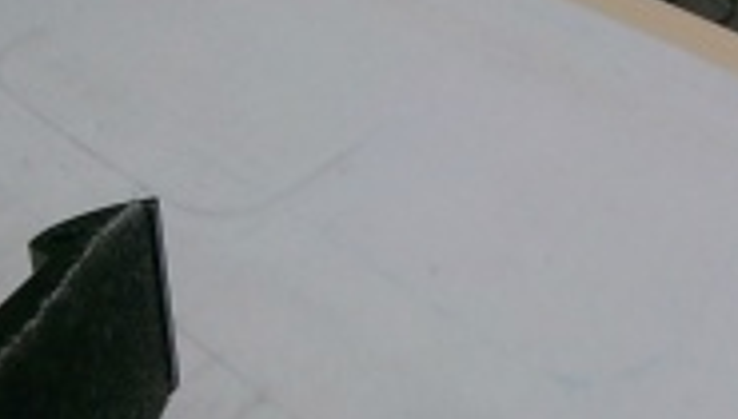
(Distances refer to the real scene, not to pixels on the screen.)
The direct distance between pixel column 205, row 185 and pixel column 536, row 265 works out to 4.6 inches.
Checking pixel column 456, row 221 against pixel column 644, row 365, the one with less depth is pixel column 644, row 365.
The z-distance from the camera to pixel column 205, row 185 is 12.1 inches.
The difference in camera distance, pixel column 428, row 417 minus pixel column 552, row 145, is -3.7 inches.
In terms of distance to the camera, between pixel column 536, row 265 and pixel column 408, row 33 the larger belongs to pixel column 408, row 33.
